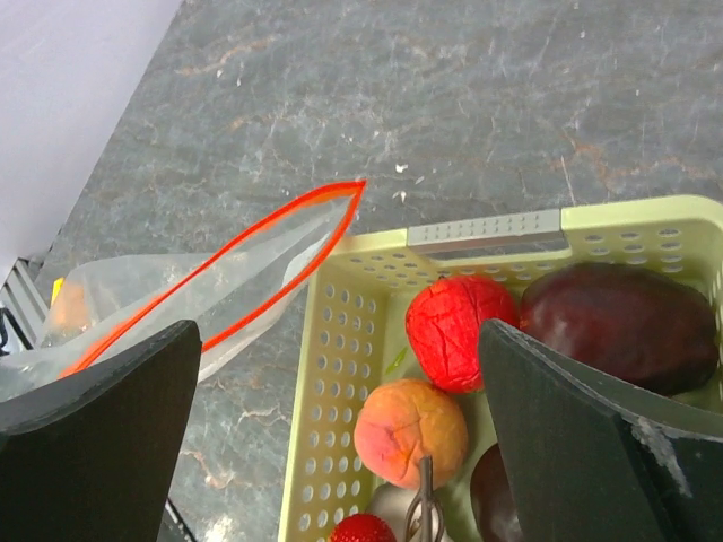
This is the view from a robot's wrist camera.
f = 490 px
Does the TCP fall short of the peach after 9 mm along its heading? True or false?
Answer: true
How far laterally do the gripper fingers have to travel to be aligned with the peach, in mm?
Answer: right: 38
how far forward must the claw go to be level with the basket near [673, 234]
Use mm. Just the number.
Answer: 63
